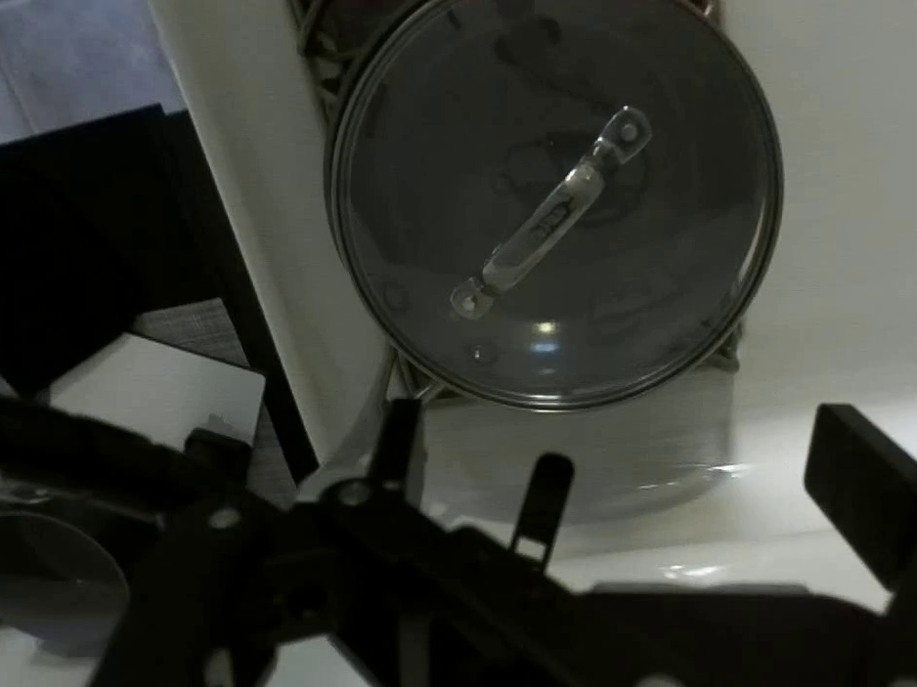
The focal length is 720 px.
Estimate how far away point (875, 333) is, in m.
0.452
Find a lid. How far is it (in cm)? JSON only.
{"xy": [556, 133], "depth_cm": 34.4}
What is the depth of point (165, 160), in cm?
59.4
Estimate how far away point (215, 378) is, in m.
0.676
